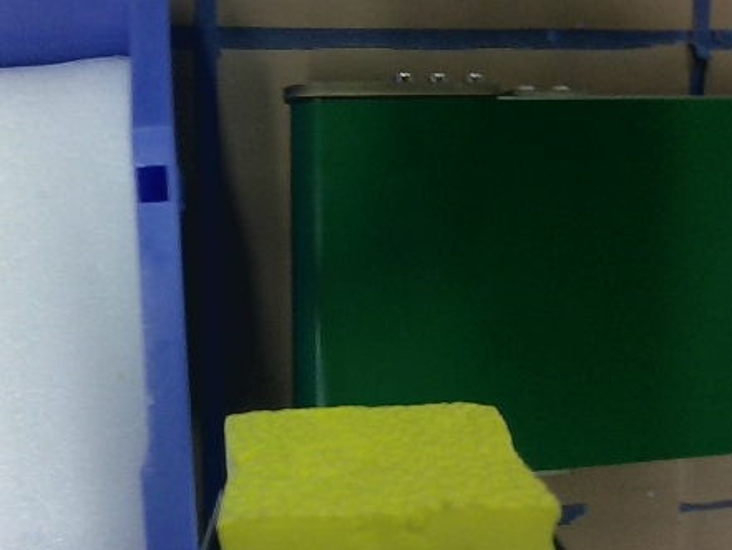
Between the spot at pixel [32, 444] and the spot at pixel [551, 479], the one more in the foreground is the spot at pixel [32, 444].
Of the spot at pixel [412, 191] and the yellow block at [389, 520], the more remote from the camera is the spot at pixel [412, 191].
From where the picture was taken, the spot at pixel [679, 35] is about 35 centimeters away.
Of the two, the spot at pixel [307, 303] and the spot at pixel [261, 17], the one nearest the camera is the spot at pixel [307, 303].
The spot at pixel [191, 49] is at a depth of 31 centimeters.
